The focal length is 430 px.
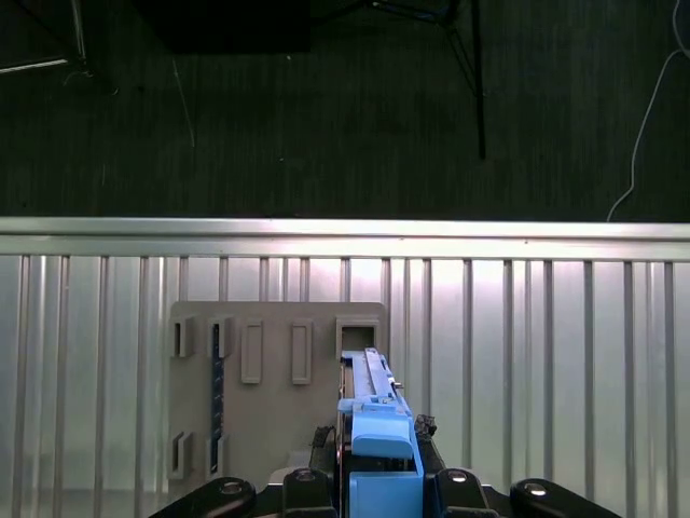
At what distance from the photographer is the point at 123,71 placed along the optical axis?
1236 millimetres

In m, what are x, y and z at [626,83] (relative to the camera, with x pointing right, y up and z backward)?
(0.821, 0.523, -1.227)

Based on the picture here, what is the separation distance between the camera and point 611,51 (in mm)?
1235

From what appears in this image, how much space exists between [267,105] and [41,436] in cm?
103.1

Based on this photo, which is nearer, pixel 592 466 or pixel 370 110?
pixel 592 466

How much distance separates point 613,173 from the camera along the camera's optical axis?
1.209 meters

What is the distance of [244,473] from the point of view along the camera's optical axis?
0.398m

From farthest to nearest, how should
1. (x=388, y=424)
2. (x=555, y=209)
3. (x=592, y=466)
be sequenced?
(x=555, y=209) > (x=592, y=466) > (x=388, y=424)

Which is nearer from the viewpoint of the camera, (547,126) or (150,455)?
(150,455)

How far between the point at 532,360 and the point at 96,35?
4.762ft

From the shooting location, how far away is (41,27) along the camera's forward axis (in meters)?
1.107

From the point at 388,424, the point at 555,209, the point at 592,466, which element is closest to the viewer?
the point at 388,424

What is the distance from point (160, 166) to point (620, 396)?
121.1 centimetres

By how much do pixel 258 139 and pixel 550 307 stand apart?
1.007 meters

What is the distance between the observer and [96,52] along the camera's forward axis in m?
1.239

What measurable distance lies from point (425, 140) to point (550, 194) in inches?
15.21

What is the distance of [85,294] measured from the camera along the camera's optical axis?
1.357 ft

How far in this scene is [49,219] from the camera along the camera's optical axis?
41.8 cm

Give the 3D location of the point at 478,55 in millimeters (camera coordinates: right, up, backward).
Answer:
(353, 550, -1121)

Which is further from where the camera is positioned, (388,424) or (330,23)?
(330,23)

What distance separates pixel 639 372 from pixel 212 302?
1.371ft

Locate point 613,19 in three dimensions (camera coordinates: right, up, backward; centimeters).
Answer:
(79.3, 71.6, -124.2)

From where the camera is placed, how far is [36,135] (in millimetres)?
1228
